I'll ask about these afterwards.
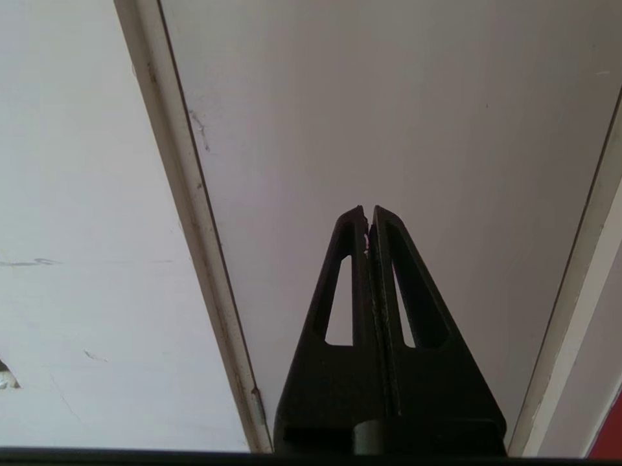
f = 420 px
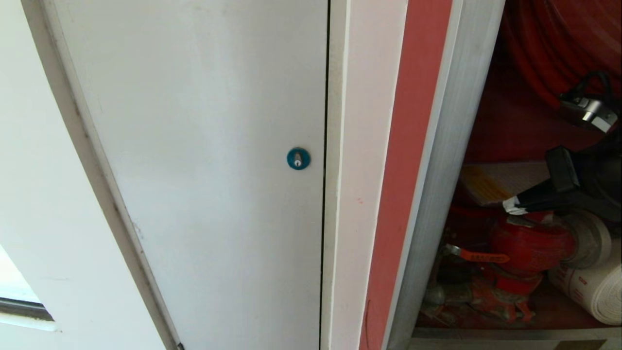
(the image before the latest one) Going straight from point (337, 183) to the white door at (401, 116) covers 119 mm.
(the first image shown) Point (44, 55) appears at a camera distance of 480 mm.
